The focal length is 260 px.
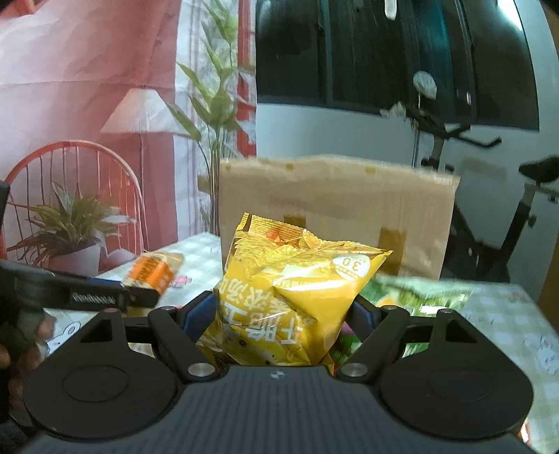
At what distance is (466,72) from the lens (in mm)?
1115

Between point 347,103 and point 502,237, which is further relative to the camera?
point 347,103

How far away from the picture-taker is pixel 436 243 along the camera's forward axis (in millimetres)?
229

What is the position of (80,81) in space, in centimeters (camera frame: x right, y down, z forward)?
(-43.5, -32.9, 37.5)

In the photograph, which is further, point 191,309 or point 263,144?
point 263,144

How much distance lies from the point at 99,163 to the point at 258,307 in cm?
57.3

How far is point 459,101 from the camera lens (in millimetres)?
1262

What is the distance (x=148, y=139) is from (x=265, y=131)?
0.732m

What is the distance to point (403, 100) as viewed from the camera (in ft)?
5.084

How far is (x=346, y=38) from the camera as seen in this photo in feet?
4.483

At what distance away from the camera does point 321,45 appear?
4.319 feet

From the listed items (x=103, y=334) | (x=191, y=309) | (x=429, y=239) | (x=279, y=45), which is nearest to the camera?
(x=103, y=334)

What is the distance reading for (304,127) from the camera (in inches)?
50.29

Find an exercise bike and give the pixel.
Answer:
(515,227)

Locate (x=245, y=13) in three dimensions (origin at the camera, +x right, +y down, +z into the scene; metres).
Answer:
(-0.128, -0.844, 0.740)

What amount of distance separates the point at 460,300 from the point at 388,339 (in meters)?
0.149

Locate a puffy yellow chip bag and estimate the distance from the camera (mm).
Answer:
(293, 293), 105 mm

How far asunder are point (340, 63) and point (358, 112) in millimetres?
385

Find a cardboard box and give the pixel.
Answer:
(332, 209)

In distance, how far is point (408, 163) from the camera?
1.537 metres
